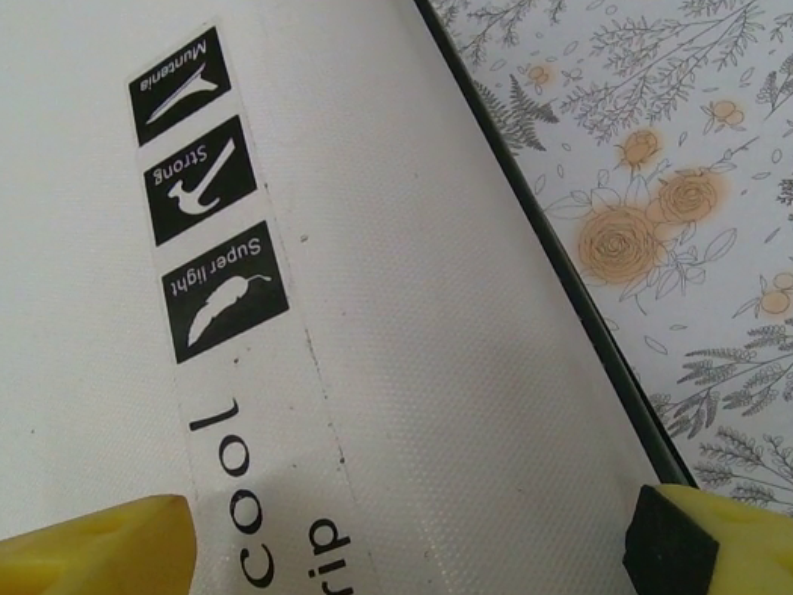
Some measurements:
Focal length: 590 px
**Question:** For the TCP to reach the luggage at pixel (97, 334), what translation is needed in the TCP frame, in centimetres?
**Answer:** 7.1 centimeters to the left, 0.9 centimeters up and 4.5 centimeters forward in the hand's frame.

**Question:** how far should the hand go to the side and up or down to be in front of the floral cloth at pixel (762, 168)
Give it in centimetres.
**Answer:** I'd say 17.5 centimeters to the right and 0.6 centimeters up.

**Question:** Still short of the floral cloth at pixel (762, 168) after the jaws advance 50 centimeters straight ahead?
**Answer:** no

